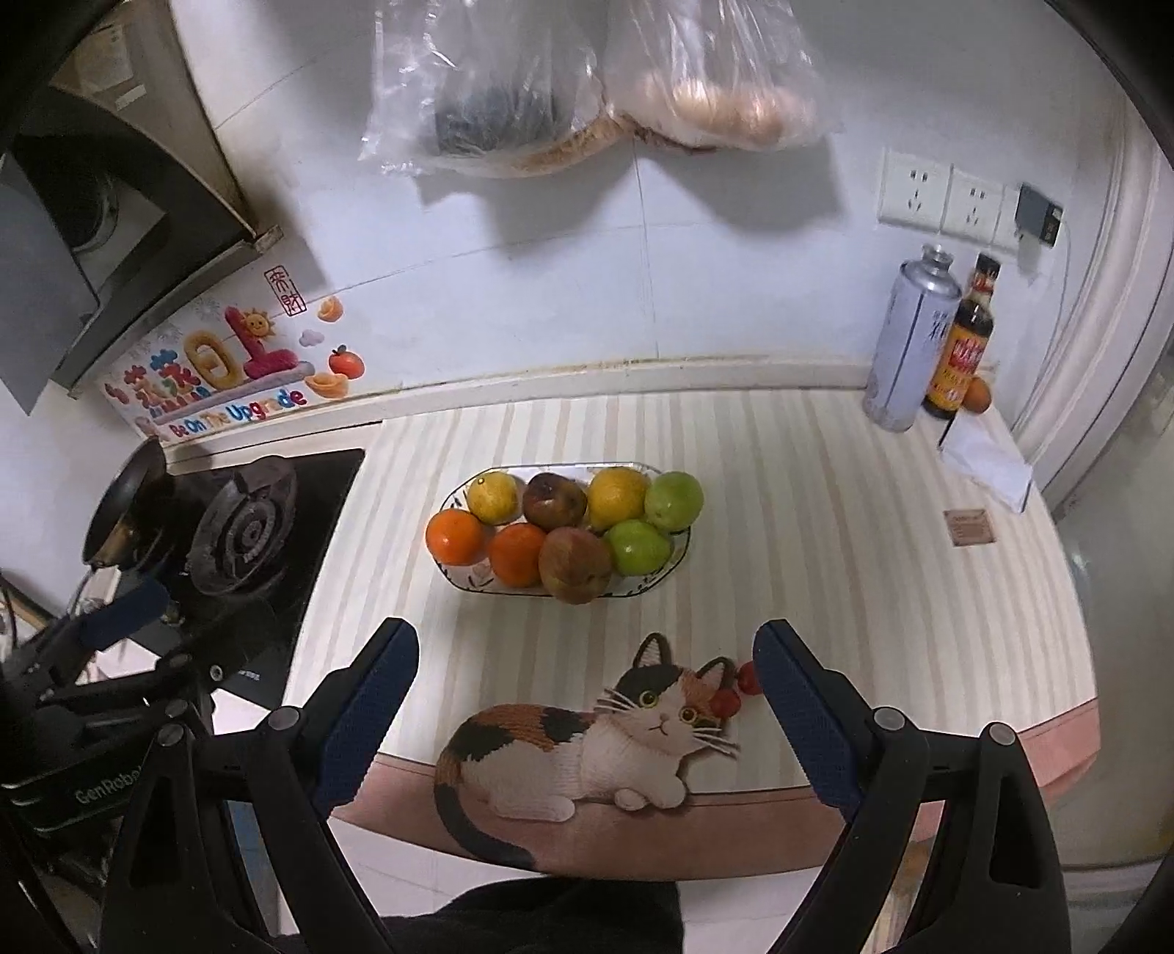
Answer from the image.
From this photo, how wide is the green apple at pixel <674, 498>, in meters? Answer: 0.052
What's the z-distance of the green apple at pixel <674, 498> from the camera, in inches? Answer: 15.8
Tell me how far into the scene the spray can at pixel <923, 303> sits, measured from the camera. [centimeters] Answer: 34.2
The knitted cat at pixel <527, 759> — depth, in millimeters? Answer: 358
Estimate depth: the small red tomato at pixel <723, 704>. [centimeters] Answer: 35.0
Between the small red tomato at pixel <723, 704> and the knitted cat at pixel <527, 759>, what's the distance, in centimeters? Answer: 18.1
